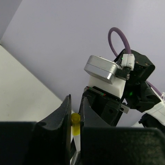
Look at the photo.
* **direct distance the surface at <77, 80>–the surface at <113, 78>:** 625 millimeters
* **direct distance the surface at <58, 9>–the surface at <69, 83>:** 401 millimeters
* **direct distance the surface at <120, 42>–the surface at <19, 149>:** 712 millimeters
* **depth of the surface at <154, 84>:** 734 millimeters
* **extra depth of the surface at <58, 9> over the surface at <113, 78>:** 484 millimeters
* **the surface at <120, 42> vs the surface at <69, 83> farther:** the surface at <69, 83>
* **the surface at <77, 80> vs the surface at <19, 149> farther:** the surface at <77, 80>
